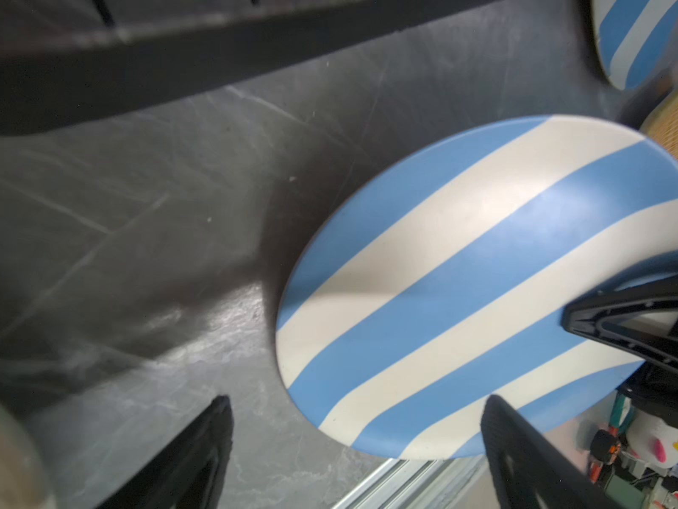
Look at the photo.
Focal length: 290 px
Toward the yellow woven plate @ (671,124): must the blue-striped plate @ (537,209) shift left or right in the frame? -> right
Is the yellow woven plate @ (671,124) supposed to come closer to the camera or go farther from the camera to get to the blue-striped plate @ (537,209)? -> closer
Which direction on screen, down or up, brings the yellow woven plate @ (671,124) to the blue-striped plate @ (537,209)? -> down
